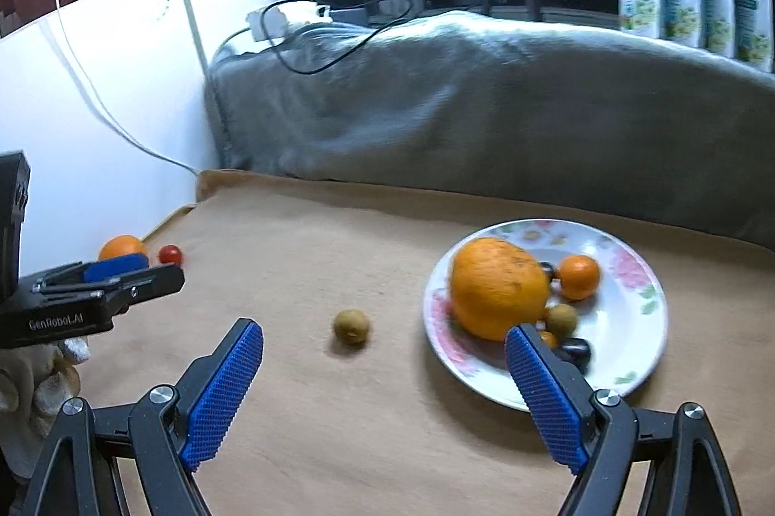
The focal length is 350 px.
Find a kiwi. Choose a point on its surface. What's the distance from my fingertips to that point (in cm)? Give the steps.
Where the fingertips would meet: pixel (383, 327), depth ≈ 12.9 cm
Kiwi: pixel (352, 327), depth ≈ 24.2 cm
Forward = object depth - fingertip depth = 24.2 - 12.9 = 11.3 cm
Right of the fingertips ≈ -2.2 cm
Down from the fingertips ≈ 3.2 cm
Straight-line distance = sqrt(forward^2 + right^2 + down^2) = sqrt(11.3^2 + (-2.2)^2 + 3.2^2) = 11.9 cm
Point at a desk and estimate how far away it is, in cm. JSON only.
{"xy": [379, 466], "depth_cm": 17.1}
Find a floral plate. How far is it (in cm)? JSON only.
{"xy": [636, 327], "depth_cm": 18.5}
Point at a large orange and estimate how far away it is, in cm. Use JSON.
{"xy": [497, 296], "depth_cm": 19.6}
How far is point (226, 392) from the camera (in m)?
0.08
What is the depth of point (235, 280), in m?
0.34
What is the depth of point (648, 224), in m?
0.27
